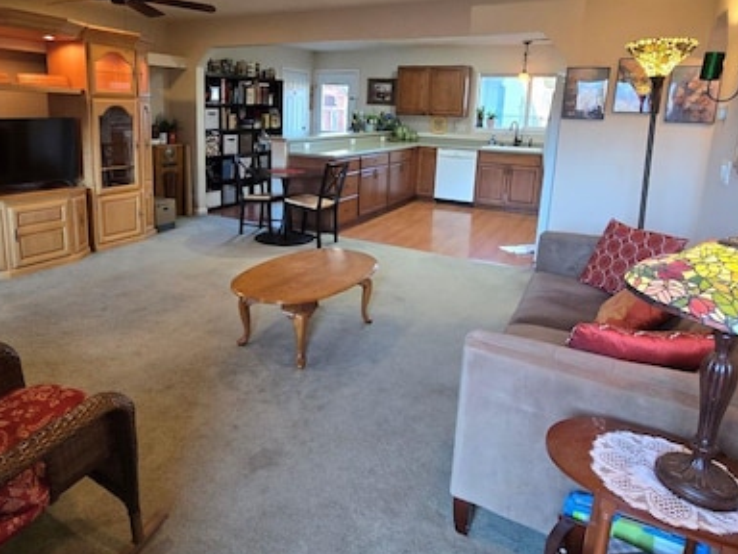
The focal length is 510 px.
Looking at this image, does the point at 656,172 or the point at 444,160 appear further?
the point at 444,160

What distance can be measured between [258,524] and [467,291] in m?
2.71

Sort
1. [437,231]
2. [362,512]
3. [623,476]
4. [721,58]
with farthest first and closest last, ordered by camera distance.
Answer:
[437,231]
[721,58]
[362,512]
[623,476]

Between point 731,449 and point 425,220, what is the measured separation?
17.4 feet

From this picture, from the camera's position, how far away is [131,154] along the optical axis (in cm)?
484

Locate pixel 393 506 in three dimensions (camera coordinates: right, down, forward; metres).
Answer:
(0.07, 0.81, 1.99)

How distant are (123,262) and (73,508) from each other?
2984mm

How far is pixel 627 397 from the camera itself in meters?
1.56

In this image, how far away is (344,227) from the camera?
237 inches

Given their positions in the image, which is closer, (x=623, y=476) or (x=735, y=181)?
(x=623, y=476)

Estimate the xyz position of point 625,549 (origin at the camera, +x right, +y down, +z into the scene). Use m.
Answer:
(0.66, 0.70, 1.52)

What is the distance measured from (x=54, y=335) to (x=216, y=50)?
4.43 meters

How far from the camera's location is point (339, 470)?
215 centimetres

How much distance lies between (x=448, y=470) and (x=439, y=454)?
0.09 meters

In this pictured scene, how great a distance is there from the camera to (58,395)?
1.70 metres

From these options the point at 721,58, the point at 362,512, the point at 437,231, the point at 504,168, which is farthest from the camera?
the point at 504,168

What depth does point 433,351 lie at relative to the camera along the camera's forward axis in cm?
318

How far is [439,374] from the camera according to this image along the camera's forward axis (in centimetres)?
293

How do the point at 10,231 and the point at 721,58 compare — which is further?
the point at 10,231

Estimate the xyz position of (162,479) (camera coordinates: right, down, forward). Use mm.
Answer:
(-799, 759, 2018)

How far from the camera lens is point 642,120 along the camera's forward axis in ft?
13.0

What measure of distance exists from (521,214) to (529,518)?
233 inches

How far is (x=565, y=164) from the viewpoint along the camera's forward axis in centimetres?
425
